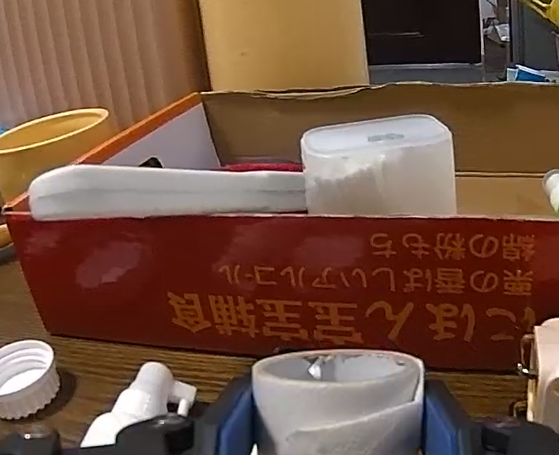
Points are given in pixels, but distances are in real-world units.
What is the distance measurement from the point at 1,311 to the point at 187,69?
0.885ft

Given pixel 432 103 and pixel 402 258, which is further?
pixel 432 103

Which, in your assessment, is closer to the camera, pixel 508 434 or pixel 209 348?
pixel 508 434

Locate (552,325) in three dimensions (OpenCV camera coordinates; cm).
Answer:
(9.2, 3.3, 19.2)

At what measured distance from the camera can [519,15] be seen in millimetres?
2705

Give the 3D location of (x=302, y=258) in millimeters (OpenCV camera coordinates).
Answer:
(9, 11, 231)

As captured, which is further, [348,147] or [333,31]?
[333,31]

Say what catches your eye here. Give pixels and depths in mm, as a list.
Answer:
- white tape roll (337, 418): 113 mm
- box (378, 297): 229 mm

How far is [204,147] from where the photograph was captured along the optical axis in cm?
47.0

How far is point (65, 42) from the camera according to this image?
524 millimetres

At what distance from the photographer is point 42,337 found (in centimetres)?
30.8

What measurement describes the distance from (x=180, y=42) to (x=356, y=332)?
1.157 ft

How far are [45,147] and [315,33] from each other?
23.0 centimetres

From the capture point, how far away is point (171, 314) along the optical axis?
0.27 metres

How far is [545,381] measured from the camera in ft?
0.56

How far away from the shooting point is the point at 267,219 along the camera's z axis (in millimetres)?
228

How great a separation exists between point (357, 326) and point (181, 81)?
1.132 feet

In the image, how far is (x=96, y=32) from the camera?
51.1 centimetres
